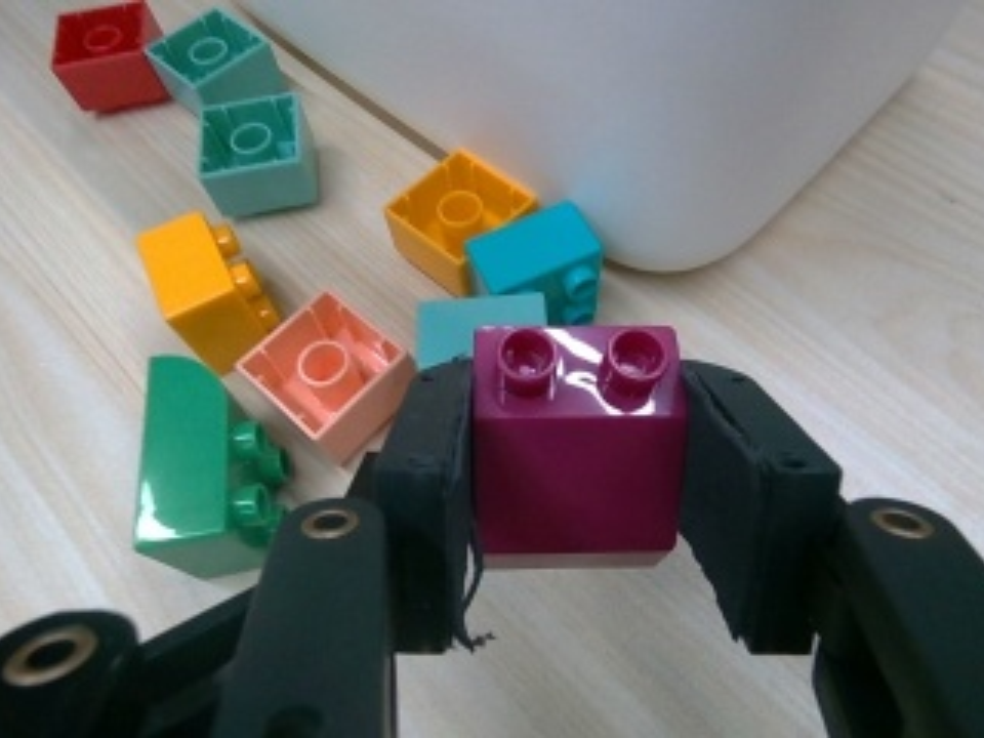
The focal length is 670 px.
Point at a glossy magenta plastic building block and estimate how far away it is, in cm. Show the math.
Position in the image: (576, 441)
Endpoints: (579, 327), (579, 558)
Size in pixels = 558 - 327 = 231 px
Real size ≈ 3.4 cm
Depth = focal length * real size / size in pixels = 670 * 3.4 / 231 = 9.9 cm
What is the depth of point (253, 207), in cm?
21.4
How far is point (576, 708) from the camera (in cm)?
14.8
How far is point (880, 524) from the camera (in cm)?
6.8
